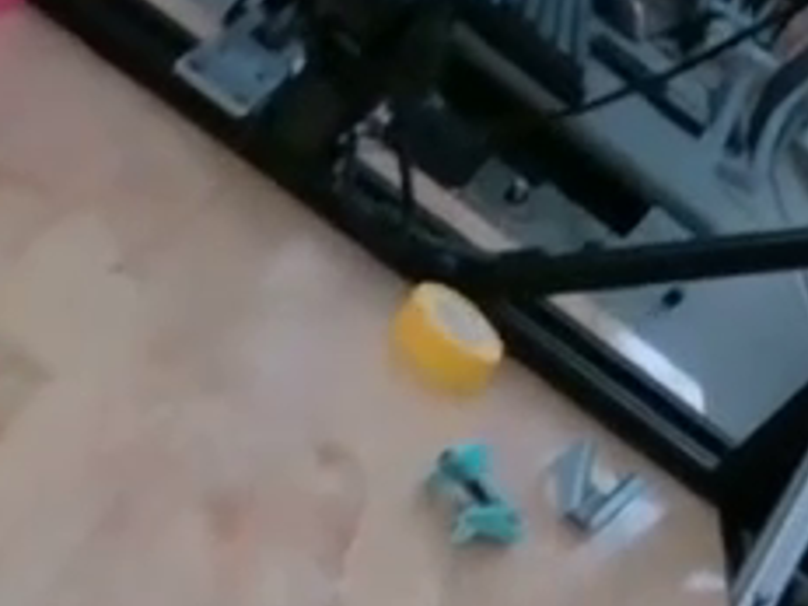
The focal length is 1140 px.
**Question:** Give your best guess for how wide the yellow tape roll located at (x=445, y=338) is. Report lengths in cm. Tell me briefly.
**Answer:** My estimate is 6.2 centimetres.

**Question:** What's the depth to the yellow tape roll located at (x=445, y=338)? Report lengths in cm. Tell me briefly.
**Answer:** It's roughly 61.6 centimetres from the lens.

